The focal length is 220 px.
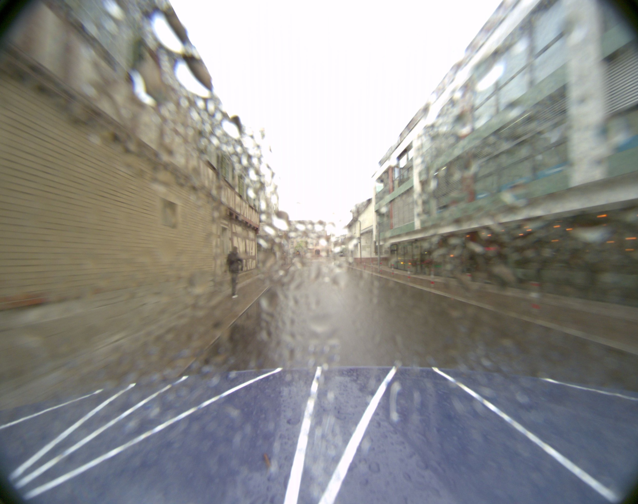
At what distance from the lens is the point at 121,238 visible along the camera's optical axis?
4019 millimetres

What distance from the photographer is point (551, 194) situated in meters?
6.24

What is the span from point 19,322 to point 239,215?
894 centimetres

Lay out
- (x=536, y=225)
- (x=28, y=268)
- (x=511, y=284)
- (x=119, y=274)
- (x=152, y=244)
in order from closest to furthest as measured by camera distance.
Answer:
(x=28, y=268)
(x=119, y=274)
(x=152, y=244)
(x=536, y=225)
(x=511, y=284)

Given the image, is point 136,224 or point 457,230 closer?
point 136,224

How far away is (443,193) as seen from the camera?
11559 mm

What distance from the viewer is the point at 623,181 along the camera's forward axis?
4.96 metres

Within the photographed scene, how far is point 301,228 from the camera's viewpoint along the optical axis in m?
71.4

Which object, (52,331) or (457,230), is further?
(457,230)

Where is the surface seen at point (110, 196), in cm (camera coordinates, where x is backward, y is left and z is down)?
(-382, 358, -99)

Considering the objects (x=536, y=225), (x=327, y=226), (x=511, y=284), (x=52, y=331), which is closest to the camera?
(x=52, y=331)

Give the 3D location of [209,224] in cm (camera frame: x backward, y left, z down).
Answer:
(-775, 385, -104)

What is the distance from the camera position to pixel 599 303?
6.44 metres

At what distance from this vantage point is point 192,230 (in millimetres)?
6599

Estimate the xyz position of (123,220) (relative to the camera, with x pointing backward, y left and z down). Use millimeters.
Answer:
(-4084, 3578, -615)

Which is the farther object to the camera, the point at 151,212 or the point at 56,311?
the point at 151,212

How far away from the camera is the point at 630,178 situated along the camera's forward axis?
482 cm

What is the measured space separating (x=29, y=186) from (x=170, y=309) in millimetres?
3388

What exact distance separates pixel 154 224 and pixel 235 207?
5.80 metres

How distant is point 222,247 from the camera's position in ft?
31.6

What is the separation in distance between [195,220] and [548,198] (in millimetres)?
10340

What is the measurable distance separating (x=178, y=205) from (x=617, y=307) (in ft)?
39.8

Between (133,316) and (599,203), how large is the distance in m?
10.6
